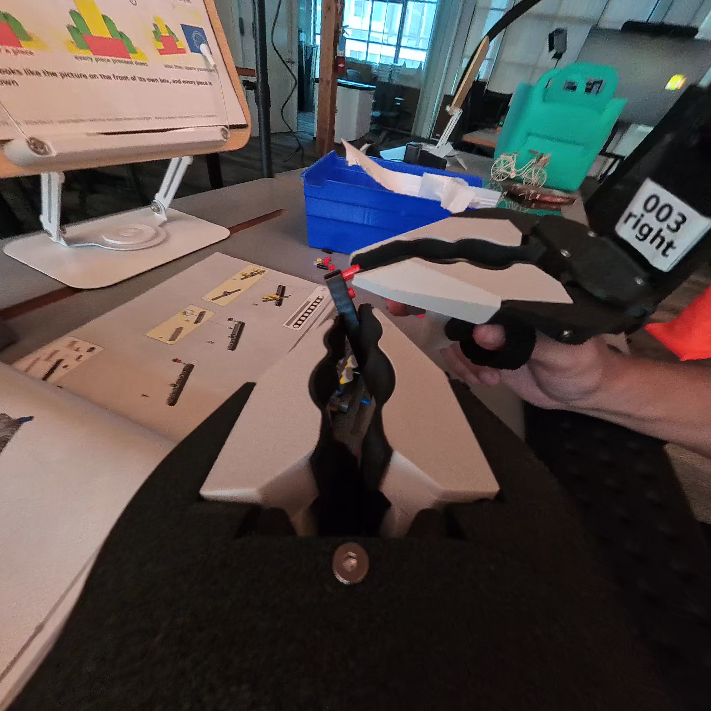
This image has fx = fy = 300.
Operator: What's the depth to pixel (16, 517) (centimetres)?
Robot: 15.4 cm
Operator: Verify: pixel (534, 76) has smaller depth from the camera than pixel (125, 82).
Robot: No
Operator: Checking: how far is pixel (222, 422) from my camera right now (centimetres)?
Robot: 8.1 cm
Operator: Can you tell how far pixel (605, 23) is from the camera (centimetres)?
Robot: 441.2 cm
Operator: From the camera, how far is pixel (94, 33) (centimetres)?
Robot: 26.9 cm
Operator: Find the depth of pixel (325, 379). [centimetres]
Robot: 10.1 cm
